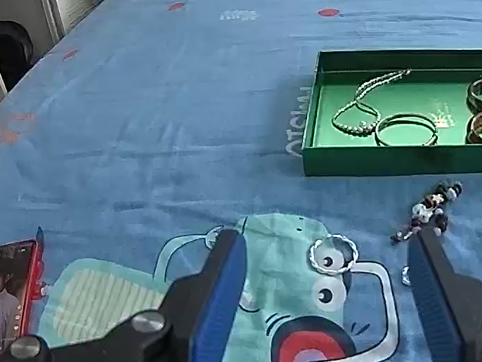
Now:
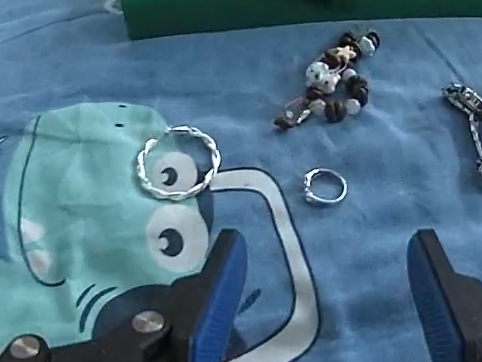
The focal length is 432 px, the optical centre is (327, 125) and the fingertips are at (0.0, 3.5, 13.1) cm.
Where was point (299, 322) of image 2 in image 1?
[387, 343]
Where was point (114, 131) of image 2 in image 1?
[296, 232]
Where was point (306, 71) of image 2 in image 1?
[412, 208]
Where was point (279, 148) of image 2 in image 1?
[392, 252]
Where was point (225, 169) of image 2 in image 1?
[360, 261]
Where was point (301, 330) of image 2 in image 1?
[387, 347]
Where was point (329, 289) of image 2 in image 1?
[406, 328]
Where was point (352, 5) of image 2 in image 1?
[448, 163]
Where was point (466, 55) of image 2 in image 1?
out of view
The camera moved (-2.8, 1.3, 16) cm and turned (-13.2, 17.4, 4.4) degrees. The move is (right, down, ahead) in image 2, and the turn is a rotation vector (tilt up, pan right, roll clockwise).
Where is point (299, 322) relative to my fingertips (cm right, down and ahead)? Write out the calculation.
Same point in image 1: (387, 343)
Lens distortion: too large to triangulate
Depth by eye ≈ 15.5 cm
Right of the camera ≈ -1.1 cm
Down from the camera ≈ 7.7 cm
From the fingertips = (right, down, depth) − fingertips = (-1.1, 7.7, 15.5) − (0.0, 3.5, 13.1) = (-1.1, 4.2, 2.4) cm
Between the fingers? no
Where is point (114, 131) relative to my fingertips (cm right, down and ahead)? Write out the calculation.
Same point in image 1: (296, 232)
Lens distortion: too large to triangulate
Depth by eye ≈ 19.9 cm
Right of the camera ≈ -10.8 cm
Down from the camera ≈ 0.3 cm
From the fingertips = (right, down, depth) − fingertips = (-10.8, 0.3, 19.9) − (0.0, 3.5, 13.1) = (-10.8, -3.2, 6.8) cm
Between the fingers? no
